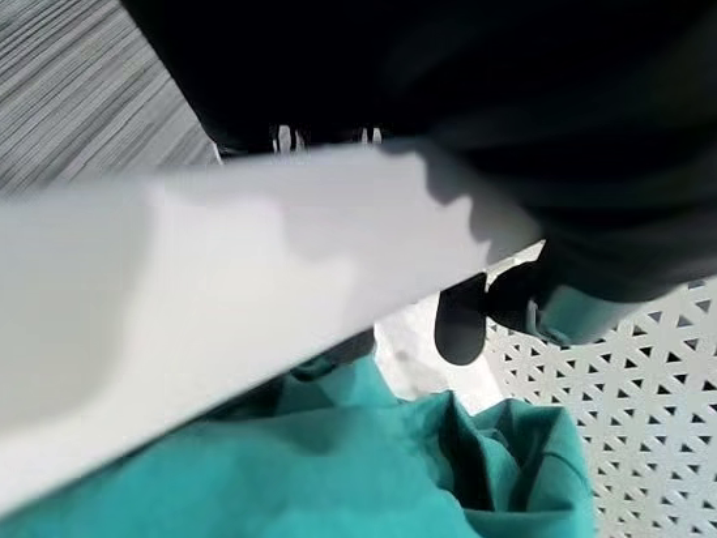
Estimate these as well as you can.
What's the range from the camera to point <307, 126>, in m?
approximately 0.080 m
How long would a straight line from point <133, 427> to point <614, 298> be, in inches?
approximately 3.8 in
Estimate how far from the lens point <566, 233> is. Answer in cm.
approximately 7.9 cm
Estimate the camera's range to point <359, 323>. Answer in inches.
approximately 2.9 in
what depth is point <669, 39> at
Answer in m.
approximately 0.042 m
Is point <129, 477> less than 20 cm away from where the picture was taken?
yep
